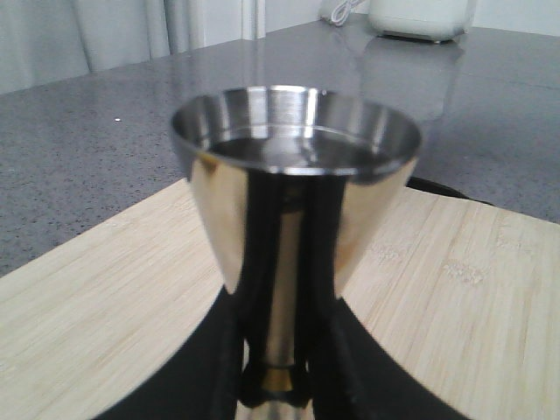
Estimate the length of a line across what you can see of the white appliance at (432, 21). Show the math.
Real size ≈ 20.3 cm
Opposite edges: (370, 21), (472, 21)
Apparent size = 472 - 370 = 102 px
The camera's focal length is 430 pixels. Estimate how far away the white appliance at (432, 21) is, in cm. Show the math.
Depth = focal length × real size / apparent size = 430 × 20.3 / 102 = 85.6 cm
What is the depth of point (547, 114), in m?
0.528
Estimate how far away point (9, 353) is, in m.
0.168
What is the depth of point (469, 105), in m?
0.546
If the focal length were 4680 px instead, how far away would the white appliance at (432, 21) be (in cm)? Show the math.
Depth = focal length × real size / apparent size = 4680 × 20.3 / 102 = 931.4 cm
